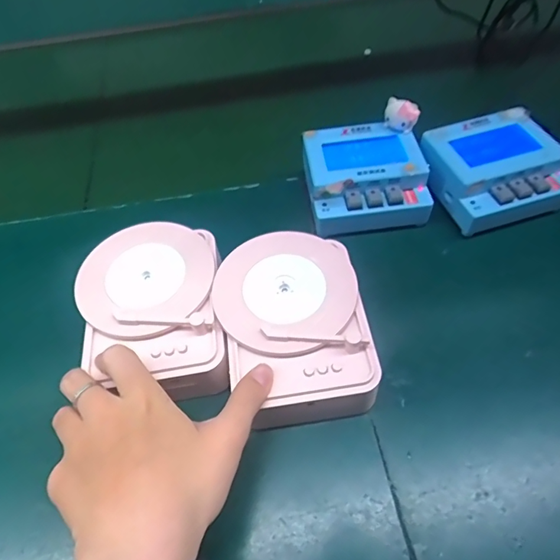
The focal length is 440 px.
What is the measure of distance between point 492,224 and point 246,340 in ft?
0.793

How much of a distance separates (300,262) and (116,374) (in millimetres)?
147

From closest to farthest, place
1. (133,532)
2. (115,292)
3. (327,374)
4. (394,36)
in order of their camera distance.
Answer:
(133,532)
(327,374)
(115,292)
(394,36)

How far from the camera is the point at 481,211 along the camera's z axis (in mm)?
370

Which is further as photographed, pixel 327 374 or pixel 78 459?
pixel 327 374

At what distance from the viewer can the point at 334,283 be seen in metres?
0.314

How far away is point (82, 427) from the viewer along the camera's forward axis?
0.819 feet

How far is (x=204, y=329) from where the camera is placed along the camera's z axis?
298 mm

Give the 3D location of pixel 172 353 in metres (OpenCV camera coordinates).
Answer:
(-0.073, 0.050, 0.298)

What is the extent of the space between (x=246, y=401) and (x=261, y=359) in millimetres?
38

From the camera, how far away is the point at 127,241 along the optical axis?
1.123ft

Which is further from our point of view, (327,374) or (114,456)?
(327,374)

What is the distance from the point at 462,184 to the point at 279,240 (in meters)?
0.165

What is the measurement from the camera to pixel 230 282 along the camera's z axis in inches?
12.59

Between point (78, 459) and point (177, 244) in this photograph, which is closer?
point (78, 459)

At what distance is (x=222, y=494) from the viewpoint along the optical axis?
0.219 metres

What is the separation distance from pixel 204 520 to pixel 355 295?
169 mm

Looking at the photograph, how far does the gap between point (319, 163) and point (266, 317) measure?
166 millimetres

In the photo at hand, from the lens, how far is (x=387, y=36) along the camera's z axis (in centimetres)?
78.6

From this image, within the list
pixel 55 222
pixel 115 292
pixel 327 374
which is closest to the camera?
pixel 327 374

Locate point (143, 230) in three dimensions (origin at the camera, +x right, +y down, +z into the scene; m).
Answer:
(-0.107, -0.039, 0.348)

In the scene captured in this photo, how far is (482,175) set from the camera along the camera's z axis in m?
0.370

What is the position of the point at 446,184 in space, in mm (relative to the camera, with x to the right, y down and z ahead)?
(147, -84, 388)
